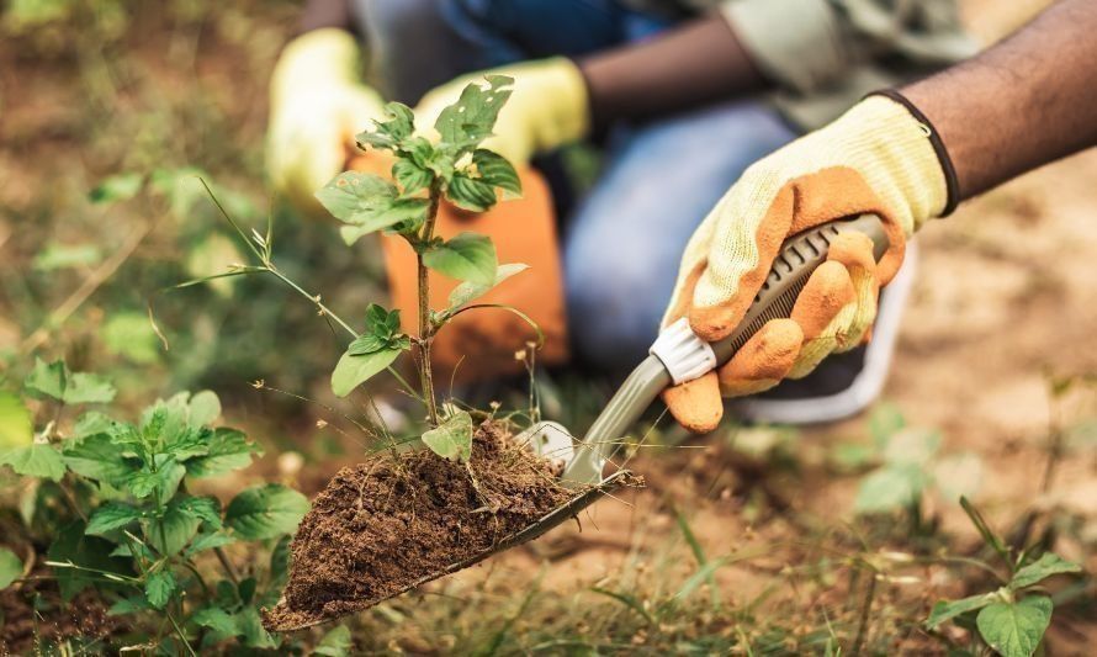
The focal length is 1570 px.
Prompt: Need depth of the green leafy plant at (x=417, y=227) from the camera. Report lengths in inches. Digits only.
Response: 24.4

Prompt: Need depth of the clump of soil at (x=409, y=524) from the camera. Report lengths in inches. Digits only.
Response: 25.7

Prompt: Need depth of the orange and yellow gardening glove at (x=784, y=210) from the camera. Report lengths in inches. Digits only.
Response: 27.0

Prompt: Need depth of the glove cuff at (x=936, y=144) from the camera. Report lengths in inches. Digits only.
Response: 28.5

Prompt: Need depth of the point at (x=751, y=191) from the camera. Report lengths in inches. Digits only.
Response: 27.2

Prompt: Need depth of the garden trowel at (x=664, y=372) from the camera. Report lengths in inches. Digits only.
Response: 26.9

